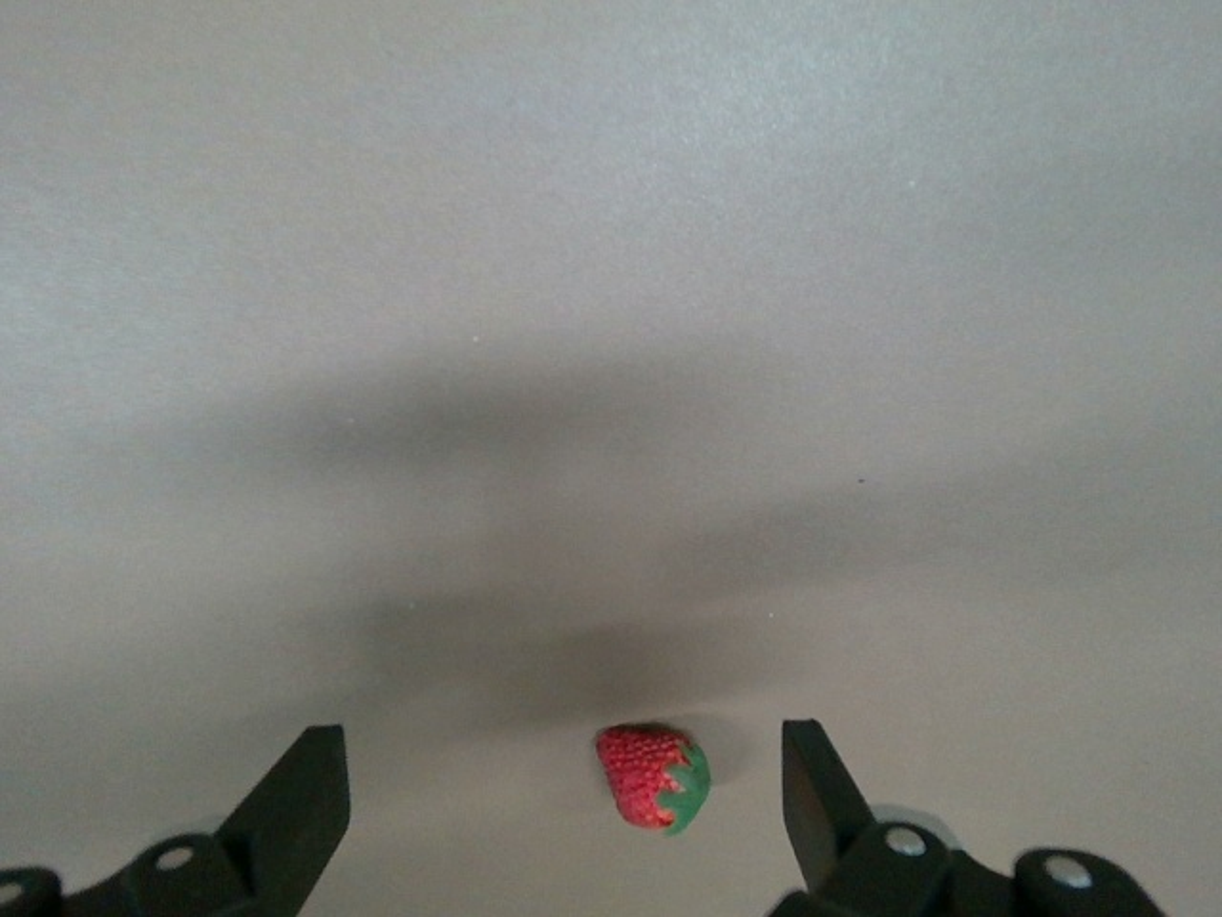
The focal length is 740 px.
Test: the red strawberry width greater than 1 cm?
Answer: Yes
